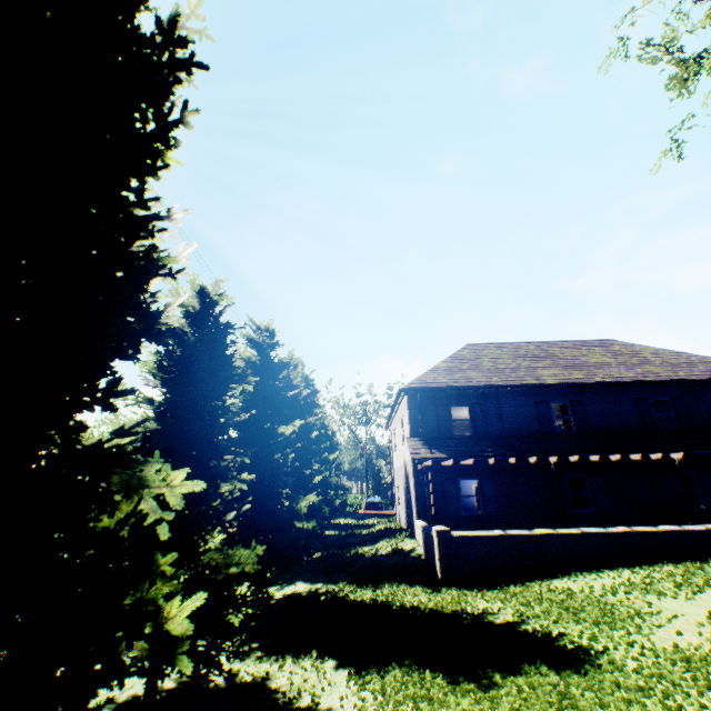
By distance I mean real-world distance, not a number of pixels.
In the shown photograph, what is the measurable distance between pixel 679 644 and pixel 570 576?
14.6 feet

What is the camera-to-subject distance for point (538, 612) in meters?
8.23

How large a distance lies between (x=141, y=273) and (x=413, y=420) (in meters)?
15.0

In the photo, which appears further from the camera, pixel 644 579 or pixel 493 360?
pixel 493 360

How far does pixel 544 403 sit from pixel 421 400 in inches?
242

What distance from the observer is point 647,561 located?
11.0 m

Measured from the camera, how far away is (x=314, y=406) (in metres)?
26.1

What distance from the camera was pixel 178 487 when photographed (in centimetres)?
408

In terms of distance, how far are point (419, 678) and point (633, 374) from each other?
740 inches

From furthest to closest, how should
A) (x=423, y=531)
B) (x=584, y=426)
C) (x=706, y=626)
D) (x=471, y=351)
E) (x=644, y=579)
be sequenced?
(x=471, y=351), (x=584, y=426), (x=423, y=531), (x=644, y=579), (x=706, y=626)

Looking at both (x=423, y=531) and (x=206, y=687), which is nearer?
(x=206, y=687)

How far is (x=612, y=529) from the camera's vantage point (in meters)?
11.4

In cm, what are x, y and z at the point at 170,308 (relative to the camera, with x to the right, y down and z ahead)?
(-275, -70, 528)

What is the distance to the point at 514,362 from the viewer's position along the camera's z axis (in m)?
20.8

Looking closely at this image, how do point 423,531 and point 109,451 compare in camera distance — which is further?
point 423,531

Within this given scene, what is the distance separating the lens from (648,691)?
4930 millimetres

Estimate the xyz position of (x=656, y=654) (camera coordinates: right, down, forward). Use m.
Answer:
(4.89, 4.87, 5.78)

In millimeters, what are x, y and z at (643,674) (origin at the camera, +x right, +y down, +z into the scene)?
(4308, 4773, 5312)

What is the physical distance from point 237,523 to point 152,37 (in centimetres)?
1453

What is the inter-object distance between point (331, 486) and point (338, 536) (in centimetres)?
306

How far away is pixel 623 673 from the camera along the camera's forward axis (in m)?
5.45

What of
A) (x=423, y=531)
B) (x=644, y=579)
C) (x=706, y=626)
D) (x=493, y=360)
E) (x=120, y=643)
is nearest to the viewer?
(x=120, y=643)

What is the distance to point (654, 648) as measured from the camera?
5.96m
